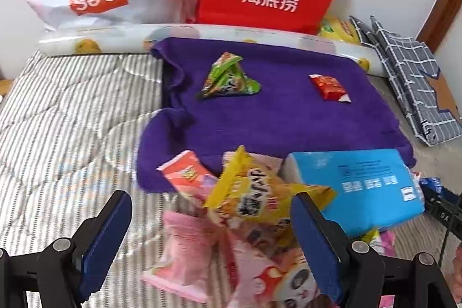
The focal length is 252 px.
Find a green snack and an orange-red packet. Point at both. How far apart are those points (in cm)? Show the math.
Green snack: pixel (226, 78), depth ≈ 28.9 cm
Orange-red packet: pixel (186, 173), depth ≈ 18.9 cm
Offset across the image ≈ 10.0 cm
Depth offset = 28.9 - 18.9 = 10.0 cm
Total distance = √(offset across the image² + depth offset²) = √(10.0² + 10.0²) = 14.1 cm
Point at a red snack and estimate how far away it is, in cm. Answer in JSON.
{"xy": [328, 87], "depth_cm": 33.8}
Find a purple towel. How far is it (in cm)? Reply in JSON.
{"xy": [271, 117], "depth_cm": 30.9}
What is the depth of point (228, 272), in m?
0.171
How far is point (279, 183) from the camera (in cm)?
17.0
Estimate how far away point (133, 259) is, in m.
0.184
